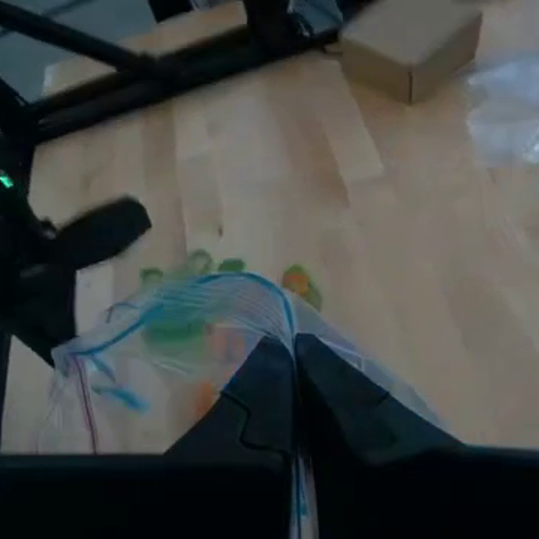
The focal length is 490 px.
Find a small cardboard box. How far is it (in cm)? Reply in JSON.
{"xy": [409, 38], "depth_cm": 50.0}
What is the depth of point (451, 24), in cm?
49.4
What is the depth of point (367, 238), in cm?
45.1
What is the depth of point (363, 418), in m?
0.066
